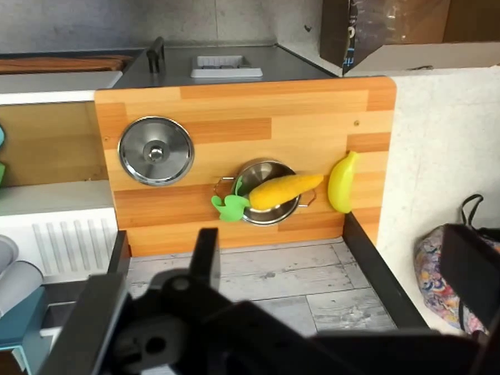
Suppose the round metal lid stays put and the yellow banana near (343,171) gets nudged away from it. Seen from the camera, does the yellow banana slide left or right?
right

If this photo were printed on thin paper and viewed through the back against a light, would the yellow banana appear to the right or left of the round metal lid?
left

